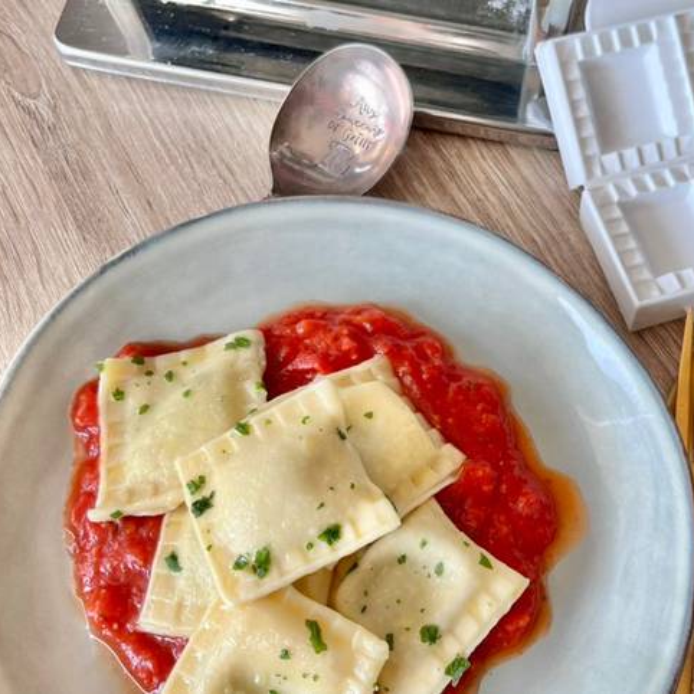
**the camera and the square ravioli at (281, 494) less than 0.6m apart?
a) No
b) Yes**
b

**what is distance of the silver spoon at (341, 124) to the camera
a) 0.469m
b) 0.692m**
a

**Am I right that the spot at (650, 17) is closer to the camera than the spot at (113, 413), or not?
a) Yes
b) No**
b

